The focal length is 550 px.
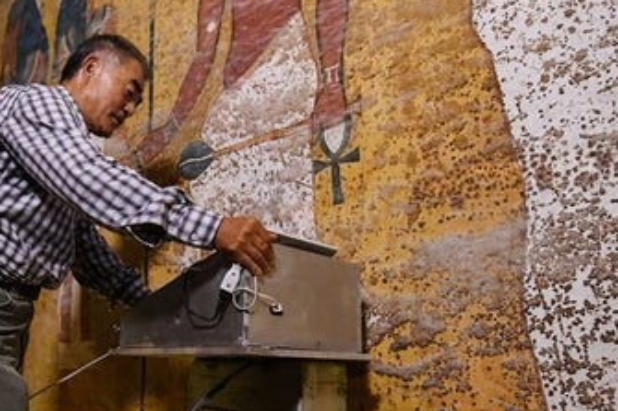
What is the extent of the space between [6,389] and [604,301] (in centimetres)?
146

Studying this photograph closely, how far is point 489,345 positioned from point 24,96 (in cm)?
139

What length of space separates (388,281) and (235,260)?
634mm

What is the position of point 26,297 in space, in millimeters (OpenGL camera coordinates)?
(-811, -264, -1463)

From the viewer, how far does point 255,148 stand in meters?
2.14

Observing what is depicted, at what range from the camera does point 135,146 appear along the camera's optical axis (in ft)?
8.67

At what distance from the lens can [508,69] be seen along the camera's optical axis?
1.63 metres

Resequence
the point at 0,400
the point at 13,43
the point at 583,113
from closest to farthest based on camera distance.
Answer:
1. the point at 0,400
2. the point at 583,113
3. the point at 13,43

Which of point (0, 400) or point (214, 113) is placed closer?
point (0, 400)

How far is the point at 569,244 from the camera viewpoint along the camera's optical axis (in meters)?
1.46

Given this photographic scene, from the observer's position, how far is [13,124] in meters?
1.36

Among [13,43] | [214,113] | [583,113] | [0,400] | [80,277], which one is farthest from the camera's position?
[13,43]

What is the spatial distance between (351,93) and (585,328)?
1.00m

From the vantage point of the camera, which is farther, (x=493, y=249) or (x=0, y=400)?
(x=493, y=249)

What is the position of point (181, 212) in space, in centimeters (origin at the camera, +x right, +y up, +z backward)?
(-31, -2, -127)

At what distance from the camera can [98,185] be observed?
126 centimetres

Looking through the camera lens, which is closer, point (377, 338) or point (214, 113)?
point (377, 338)

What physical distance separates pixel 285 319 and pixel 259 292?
117 millimetres

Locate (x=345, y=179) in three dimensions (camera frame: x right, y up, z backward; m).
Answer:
(0.10, 0.07, -1.88)

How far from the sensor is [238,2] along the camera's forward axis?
2.33 m

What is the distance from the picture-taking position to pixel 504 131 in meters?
1.60

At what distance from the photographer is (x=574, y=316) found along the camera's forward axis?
1.42 m

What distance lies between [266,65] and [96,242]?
3.04 feet
